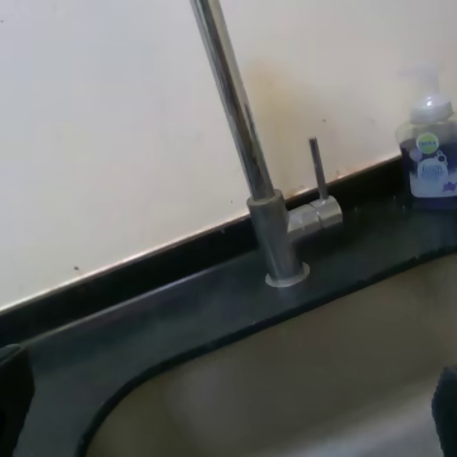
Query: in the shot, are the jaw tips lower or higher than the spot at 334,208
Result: Lower
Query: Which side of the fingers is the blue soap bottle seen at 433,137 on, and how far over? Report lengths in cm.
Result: 16.5 cm right
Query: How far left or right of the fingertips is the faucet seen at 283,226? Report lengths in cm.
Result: 2.7 cm right
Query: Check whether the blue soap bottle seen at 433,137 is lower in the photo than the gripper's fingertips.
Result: No
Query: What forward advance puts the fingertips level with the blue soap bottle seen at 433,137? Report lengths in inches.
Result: Approximately 12.4 in
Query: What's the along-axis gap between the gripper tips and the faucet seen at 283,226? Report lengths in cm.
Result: Approximately 24.1 cm
